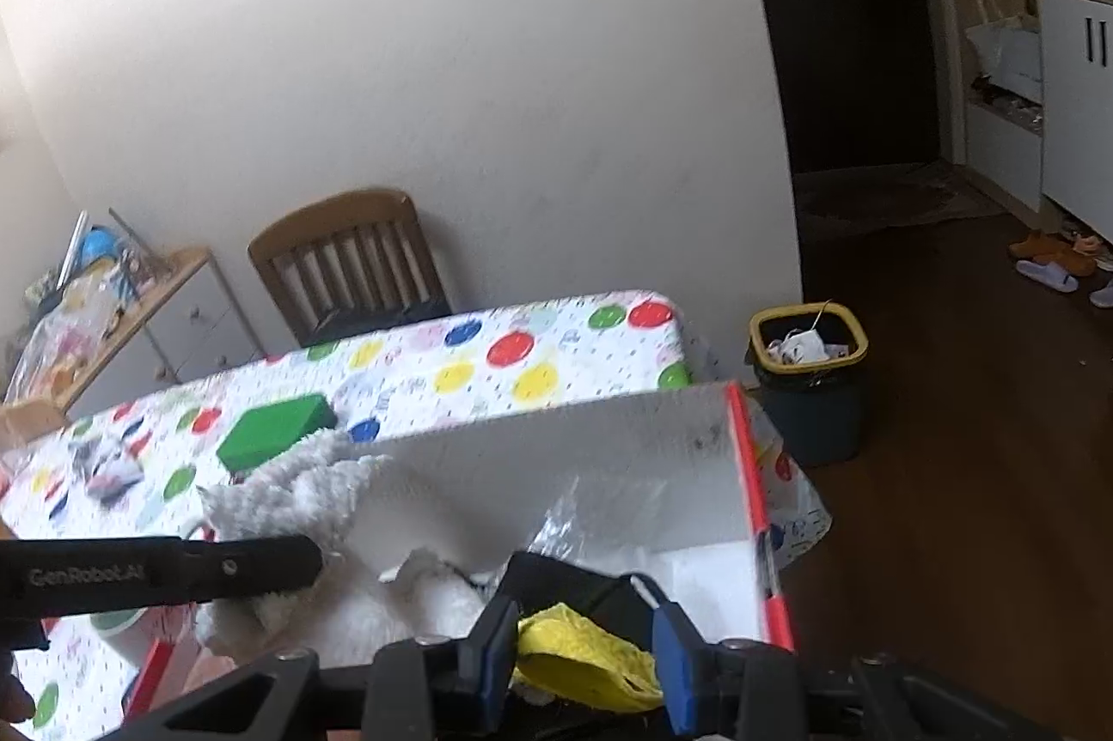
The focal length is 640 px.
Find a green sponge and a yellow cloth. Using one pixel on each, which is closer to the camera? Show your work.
Green sponge: at (265, 432), depth ≈ 49.1 cm
Yellow cloth: at (565, 657), depth ≈ 14.6 cm
Depths: 14.6 < 49.1
Closer to the camera: yellow cloth
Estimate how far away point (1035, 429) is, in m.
1.206
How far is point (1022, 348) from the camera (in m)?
1.405
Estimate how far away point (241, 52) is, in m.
0.914
